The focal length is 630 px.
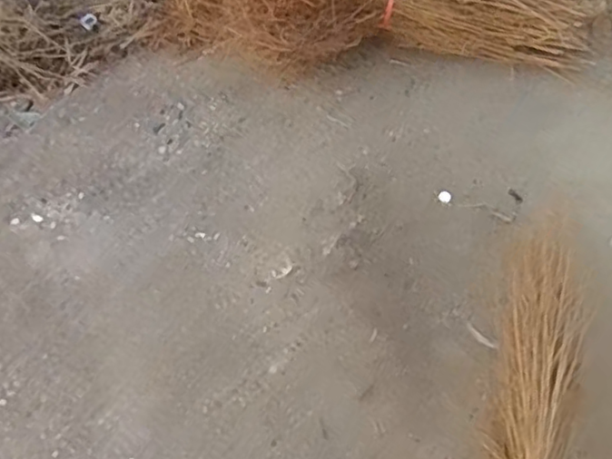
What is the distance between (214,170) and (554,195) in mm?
716

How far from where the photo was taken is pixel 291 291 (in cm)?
125.5

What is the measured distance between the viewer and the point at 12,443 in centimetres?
121.5

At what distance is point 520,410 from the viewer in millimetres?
837

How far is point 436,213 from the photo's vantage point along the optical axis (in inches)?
51.14

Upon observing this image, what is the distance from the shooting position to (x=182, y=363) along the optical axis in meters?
1.228

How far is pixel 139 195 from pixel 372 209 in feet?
1.585

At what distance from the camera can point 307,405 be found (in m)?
1.186

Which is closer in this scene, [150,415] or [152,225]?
[150,415]

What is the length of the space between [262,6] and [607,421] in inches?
40.49

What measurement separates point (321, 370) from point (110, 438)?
0.393m

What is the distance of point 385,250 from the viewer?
1.270 metres

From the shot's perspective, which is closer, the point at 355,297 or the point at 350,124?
the point at 355,297

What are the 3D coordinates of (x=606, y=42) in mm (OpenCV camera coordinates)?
(708, -441, 1423)

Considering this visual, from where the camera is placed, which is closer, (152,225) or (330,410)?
(330,410)

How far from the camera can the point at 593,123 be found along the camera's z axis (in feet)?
4.475

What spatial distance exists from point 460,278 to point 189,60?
0.785 m

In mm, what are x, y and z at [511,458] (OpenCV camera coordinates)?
(264, 292, 825)

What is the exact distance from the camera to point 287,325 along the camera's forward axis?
1.238m

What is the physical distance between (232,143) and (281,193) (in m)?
0.160

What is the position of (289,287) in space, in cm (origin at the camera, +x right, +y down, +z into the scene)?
(-3.1, 11.1, 125.8)
